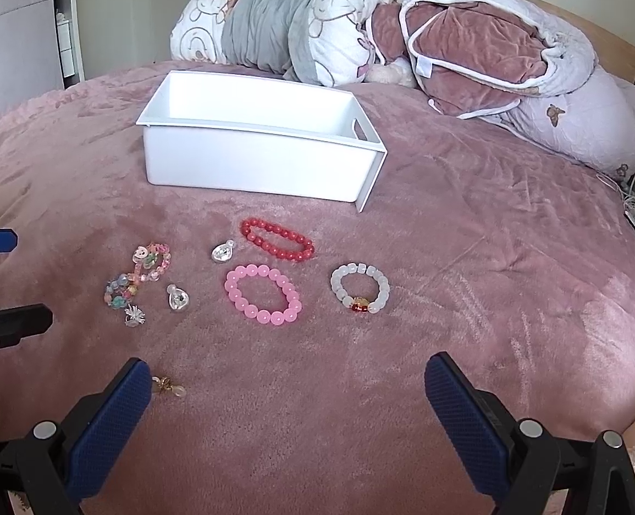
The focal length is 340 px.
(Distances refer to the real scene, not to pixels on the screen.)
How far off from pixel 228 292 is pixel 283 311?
55 mm

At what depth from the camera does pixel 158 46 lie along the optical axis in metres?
2.32

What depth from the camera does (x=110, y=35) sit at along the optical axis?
6.515ft

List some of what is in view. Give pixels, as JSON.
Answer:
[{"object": "pink bracelet", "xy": [263, 294]}]

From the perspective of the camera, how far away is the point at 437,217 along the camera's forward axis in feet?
1.50

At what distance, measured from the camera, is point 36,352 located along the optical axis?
0.677 feet

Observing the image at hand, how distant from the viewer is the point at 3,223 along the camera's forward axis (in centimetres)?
29.5

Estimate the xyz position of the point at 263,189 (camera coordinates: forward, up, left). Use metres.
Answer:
(0.424, 0.087, 0.069)

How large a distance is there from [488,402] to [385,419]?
6.80 inches

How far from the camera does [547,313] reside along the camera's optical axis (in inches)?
12.99

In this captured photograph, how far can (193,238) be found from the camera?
349mm

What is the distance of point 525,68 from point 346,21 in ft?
1.65

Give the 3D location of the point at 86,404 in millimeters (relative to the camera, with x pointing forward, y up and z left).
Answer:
(67, -39, 60)

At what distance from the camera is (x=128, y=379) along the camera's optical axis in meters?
0.08

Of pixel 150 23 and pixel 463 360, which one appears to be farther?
pixel 150 23

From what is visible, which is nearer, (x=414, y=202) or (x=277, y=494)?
(x=277, y=494)

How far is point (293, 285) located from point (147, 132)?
23.8cm

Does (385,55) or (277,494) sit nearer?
(277,494)
